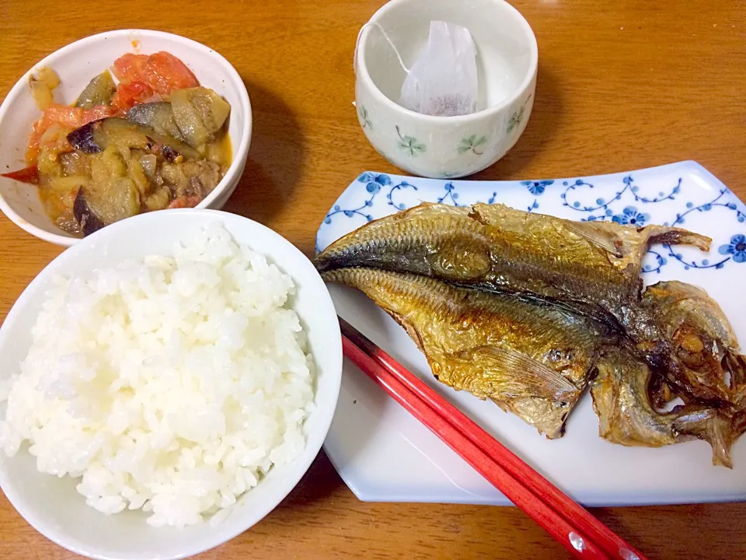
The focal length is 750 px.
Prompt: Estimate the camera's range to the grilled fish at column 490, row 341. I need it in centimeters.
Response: 29.0

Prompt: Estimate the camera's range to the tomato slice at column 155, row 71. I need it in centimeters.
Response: 34.5

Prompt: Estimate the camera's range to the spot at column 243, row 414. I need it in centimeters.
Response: 25.4

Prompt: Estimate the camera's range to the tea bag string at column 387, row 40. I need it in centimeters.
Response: 34.7

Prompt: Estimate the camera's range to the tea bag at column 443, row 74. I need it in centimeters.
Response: 34.0

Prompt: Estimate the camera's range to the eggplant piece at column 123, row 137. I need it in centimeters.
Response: 32.7

